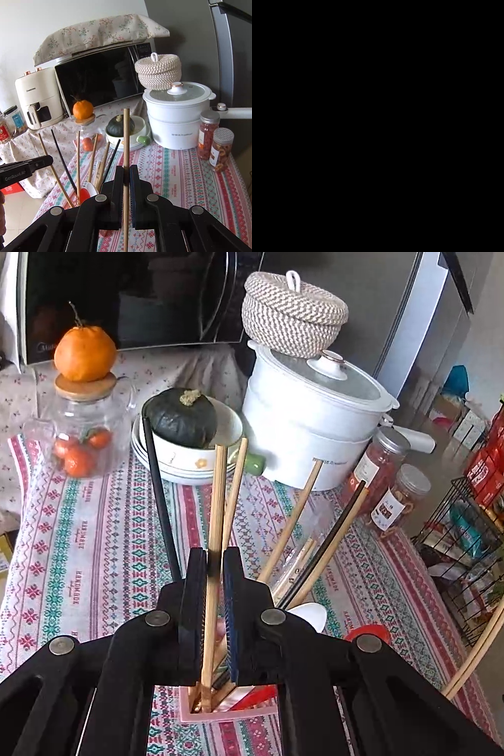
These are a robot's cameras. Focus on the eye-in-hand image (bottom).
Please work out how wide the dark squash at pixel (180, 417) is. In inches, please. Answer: 4.3 in
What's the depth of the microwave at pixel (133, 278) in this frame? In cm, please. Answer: 40.8 cm
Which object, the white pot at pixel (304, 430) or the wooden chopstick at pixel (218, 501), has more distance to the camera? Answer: the white pot
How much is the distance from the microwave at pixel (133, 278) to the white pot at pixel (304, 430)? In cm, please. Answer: 35.8 cm
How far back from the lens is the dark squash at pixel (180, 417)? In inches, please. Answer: 15.7 in
